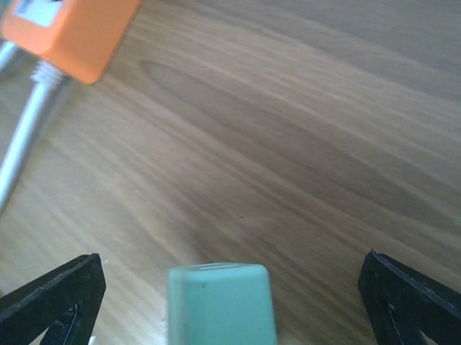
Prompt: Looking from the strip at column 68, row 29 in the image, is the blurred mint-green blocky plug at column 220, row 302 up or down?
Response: Down

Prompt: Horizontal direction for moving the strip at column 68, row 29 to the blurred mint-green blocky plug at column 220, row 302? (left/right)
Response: Right

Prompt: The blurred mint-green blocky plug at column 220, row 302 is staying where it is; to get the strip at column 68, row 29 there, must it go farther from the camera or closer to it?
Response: Closer

